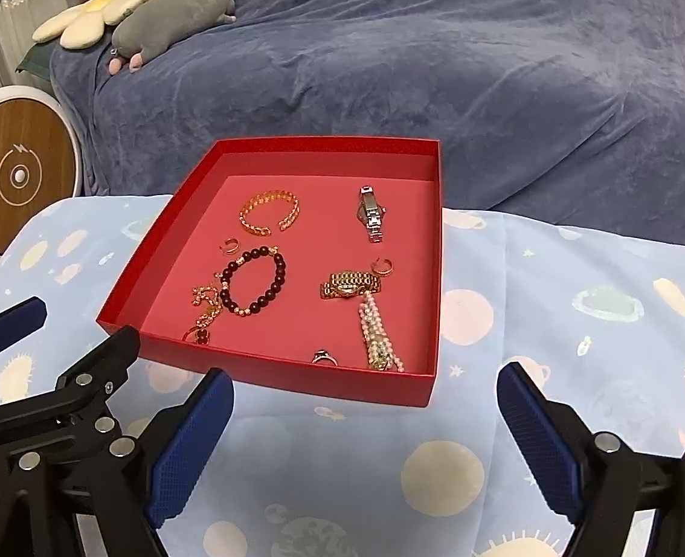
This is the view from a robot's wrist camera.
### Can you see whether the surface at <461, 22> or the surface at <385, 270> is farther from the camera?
the surface at <461, 22>

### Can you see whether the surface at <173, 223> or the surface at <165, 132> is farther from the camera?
the surface at <165, 132>

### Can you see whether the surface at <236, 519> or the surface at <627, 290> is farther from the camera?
the surface at <627, 290>

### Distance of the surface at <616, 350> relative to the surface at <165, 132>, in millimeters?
1021 millimetres

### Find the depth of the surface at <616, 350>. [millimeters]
218 millimetres

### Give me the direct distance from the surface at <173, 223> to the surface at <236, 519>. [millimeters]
255 millimetres

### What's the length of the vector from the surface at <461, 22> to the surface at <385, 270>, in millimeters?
802 millimetres

